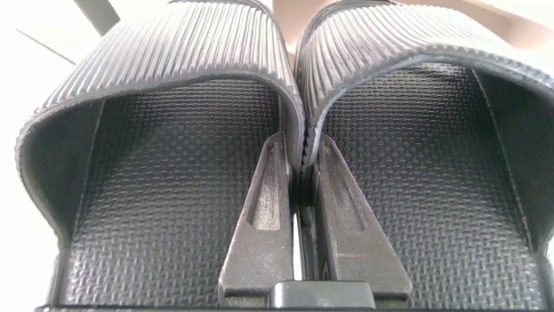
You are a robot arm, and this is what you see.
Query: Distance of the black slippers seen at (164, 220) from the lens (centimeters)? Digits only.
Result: 14.6
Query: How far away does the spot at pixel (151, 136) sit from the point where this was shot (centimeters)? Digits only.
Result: 16.2
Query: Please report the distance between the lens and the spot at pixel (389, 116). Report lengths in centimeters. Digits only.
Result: 16.6
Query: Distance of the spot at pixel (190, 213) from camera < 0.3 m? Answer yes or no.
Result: yes
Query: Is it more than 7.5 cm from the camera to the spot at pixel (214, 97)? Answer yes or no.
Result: yes
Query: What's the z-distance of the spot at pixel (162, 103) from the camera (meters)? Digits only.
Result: 0.167
